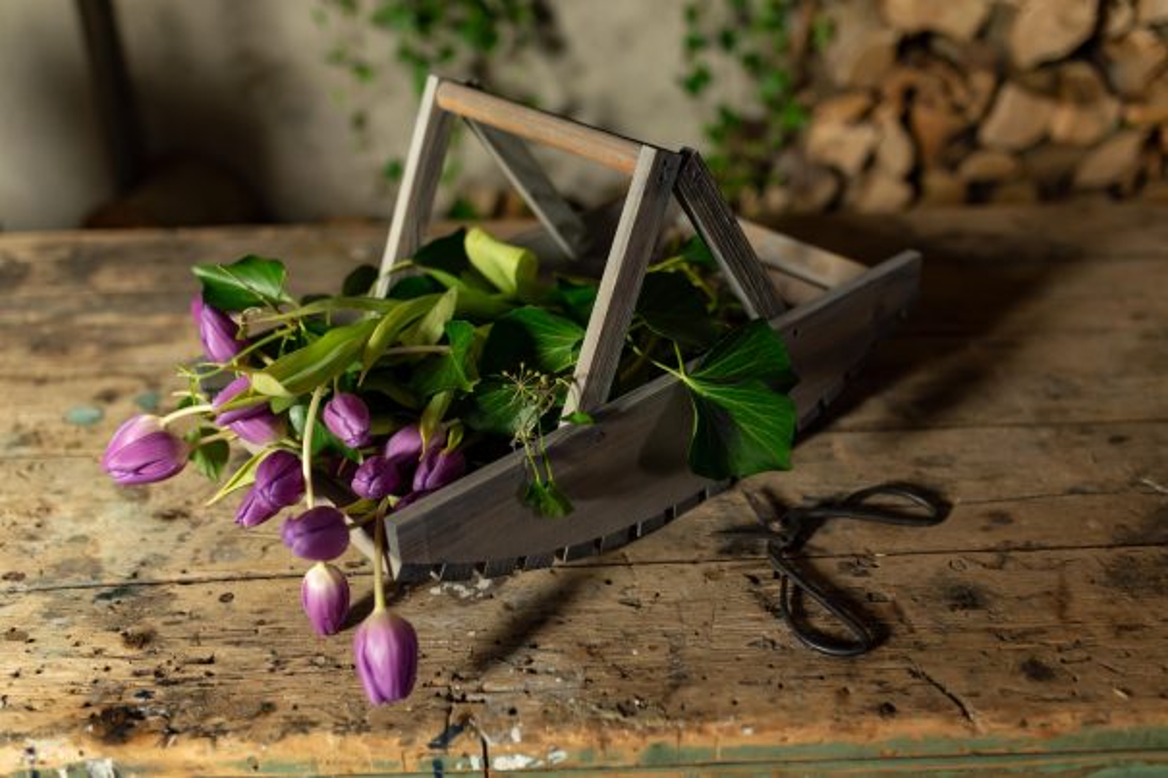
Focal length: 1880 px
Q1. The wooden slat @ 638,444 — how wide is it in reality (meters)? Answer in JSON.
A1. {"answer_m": 0.08}

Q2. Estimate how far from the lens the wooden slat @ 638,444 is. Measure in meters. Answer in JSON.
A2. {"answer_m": 1.33}

